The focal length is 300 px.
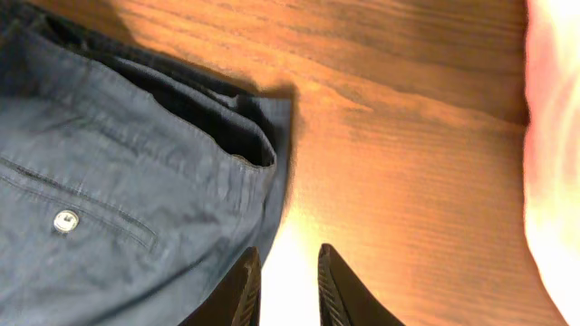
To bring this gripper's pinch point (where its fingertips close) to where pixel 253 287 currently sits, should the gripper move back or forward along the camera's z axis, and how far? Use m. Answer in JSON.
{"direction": "back", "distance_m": 0.018}

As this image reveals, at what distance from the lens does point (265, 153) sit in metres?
0.239

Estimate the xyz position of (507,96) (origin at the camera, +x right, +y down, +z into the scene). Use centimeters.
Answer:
(17.8, -5.3, 23.4)

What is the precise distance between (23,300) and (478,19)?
17.52 inches

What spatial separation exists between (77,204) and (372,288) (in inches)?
10.24

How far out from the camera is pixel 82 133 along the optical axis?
24.3cm

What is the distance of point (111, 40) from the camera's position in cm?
23.8

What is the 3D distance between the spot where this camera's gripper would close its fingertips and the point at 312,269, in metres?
0.166

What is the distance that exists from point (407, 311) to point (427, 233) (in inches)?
2.79

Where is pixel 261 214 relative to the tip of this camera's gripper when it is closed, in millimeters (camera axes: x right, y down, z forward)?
(-21, 8, 148)

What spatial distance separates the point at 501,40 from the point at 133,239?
0.342 metres

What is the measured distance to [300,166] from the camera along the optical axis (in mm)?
243

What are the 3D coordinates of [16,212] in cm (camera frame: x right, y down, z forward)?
(-22.7, 4.2, 24.4)

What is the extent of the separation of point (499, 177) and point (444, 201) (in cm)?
4.9

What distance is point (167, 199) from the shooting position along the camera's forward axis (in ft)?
0.807

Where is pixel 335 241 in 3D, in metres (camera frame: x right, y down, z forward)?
(0.041, 0.067, 0.247)

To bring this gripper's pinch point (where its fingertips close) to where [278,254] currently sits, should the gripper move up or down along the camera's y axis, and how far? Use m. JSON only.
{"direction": "down", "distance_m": 0.043}

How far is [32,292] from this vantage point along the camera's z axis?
0.824ft

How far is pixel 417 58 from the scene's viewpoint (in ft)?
0.767

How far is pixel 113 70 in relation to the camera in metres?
0.235

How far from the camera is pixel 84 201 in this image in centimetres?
24.5

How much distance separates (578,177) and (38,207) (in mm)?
439
